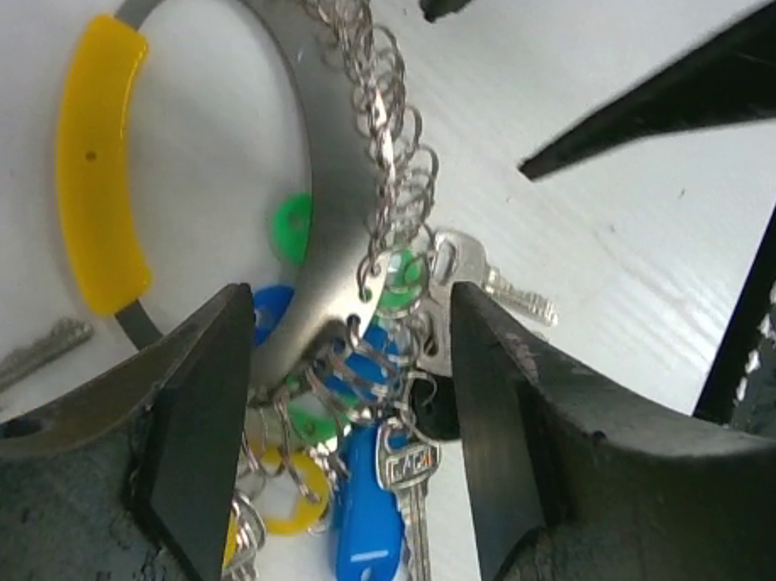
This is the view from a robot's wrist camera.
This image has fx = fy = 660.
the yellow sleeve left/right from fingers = 6.5 cm to the left
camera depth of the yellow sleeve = 17.2 cm
